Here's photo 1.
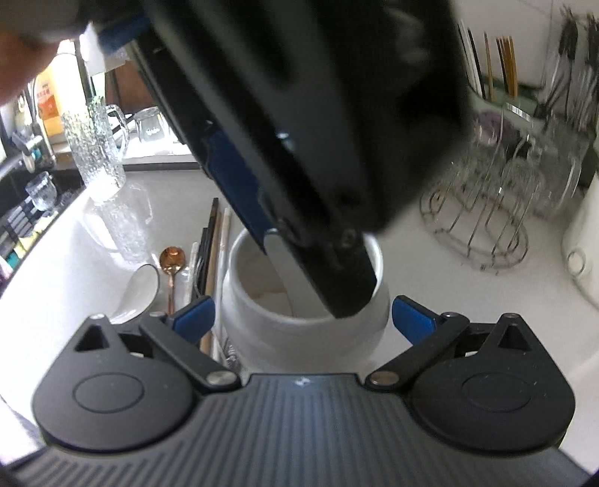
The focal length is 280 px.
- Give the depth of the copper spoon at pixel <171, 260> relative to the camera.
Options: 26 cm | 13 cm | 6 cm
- 26 cm
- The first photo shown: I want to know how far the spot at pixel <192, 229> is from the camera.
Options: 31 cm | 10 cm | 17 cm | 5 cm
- 31 cm
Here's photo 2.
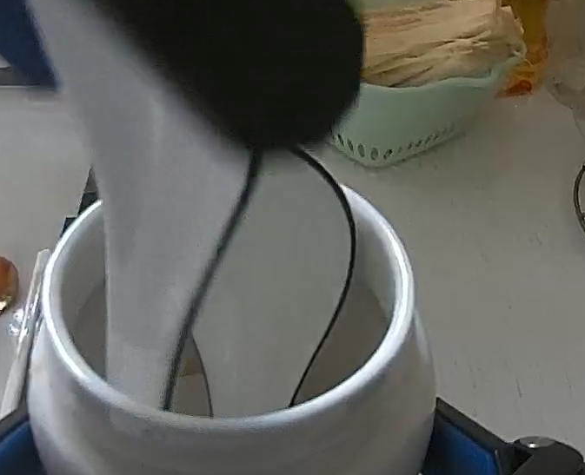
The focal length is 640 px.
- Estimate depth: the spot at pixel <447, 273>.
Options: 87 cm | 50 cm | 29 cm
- 29 cm
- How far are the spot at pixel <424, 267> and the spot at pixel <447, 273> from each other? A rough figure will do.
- 1 cm
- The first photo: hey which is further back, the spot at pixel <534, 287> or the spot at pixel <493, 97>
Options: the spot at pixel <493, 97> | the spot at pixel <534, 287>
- the spot at pixel <493, 97>
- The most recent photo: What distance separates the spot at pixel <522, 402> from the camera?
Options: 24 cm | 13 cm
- 24 cm
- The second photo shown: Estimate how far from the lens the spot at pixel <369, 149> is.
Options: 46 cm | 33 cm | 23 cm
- 33 cm
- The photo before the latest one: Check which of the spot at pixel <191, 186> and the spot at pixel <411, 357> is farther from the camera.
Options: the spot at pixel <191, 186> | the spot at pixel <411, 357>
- the spot at pixel <191, 186>
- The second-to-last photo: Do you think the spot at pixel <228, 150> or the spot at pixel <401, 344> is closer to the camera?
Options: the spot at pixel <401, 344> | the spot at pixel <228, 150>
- the spot at pixel <228, 150>
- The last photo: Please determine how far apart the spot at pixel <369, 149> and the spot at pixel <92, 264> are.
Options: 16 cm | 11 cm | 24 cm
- 24 cm
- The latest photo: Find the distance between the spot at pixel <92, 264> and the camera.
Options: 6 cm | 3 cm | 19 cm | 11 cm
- 11 cm
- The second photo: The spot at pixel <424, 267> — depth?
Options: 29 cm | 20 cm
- 29 cm
